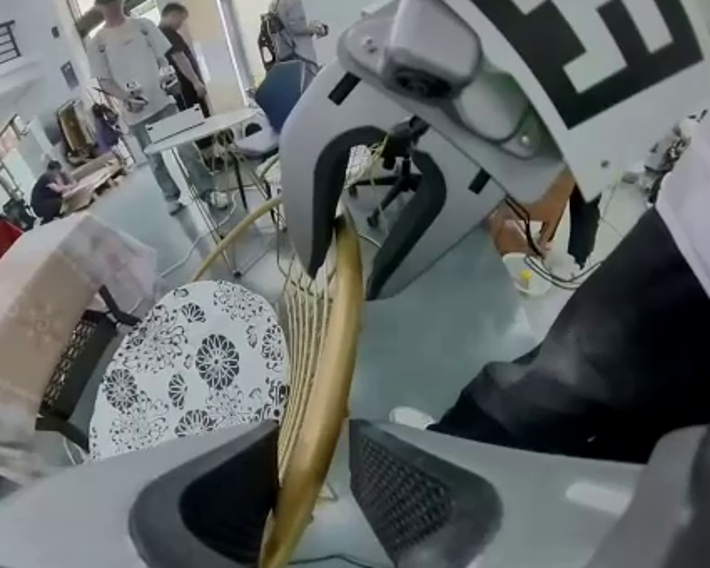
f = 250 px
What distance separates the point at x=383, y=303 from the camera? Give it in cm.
About 103.0 cm.
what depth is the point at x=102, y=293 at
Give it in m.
About 0.515 m.
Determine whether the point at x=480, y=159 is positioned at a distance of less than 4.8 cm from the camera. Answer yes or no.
No.
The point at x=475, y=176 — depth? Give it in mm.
About 107 mm.
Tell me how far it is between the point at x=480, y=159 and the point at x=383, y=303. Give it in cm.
About 94.2 cm.
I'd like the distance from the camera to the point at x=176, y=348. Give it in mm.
About 386 mm.
